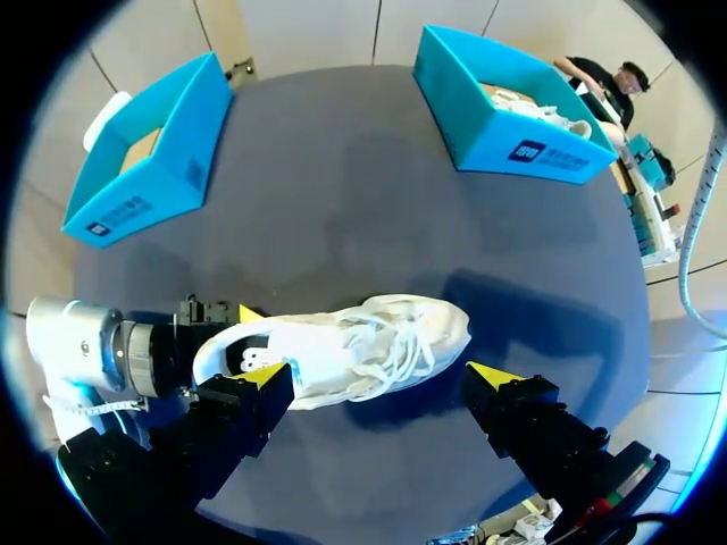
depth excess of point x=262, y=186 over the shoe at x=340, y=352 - 11.9 centimetres
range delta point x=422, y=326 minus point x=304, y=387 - 3.8 centimetres
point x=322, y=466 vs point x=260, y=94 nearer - point x=322, y=466
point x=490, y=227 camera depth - 32.8 centimetres
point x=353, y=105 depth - 34.9 centimetres
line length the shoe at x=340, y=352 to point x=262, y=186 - 26.9 centimetres
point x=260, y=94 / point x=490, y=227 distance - 51.5 centimetres
